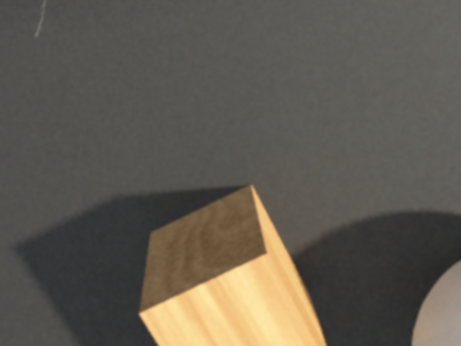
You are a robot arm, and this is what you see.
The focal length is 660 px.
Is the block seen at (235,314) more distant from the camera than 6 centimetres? Yes
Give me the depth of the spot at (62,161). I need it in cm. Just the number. 16.7
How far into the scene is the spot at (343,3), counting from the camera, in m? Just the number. 0.157
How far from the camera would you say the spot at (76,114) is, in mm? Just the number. 163
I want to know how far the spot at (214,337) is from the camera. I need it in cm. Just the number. 14.2
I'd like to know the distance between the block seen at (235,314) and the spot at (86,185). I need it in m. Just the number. 0.054
